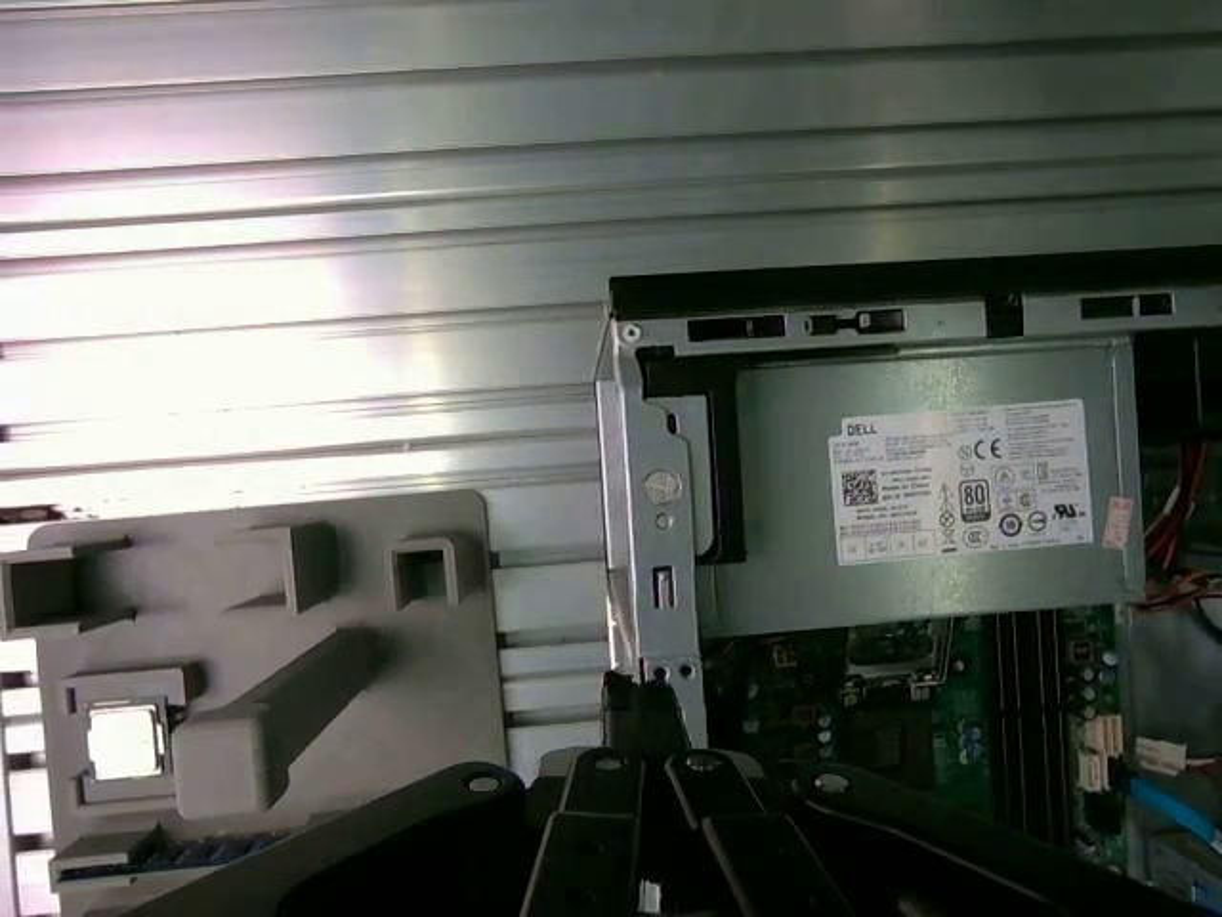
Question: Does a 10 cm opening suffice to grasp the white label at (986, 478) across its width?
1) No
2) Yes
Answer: 2)

